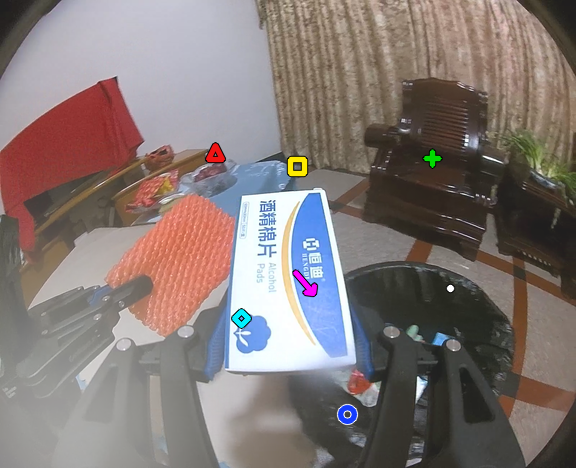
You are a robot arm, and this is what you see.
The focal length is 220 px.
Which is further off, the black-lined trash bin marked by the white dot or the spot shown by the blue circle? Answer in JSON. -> {"estimate": "black-lined trash bin marked by the white dot"}
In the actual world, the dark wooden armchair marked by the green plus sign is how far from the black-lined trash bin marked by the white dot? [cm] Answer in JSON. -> {"estimate_cm": 142}
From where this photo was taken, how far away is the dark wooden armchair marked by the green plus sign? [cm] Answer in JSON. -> {"estimate_cm": 131}
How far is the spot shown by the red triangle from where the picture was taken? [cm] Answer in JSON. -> {"estimate_cm": 200}
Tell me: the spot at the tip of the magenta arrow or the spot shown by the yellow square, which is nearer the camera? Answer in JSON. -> {"estimate": "spot at the tip of the magenta arrow"}
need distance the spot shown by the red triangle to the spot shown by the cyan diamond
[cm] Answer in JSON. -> {"estimate_cm": 222}
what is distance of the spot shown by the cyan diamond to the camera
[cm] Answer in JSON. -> {"estimate_cm": 9}
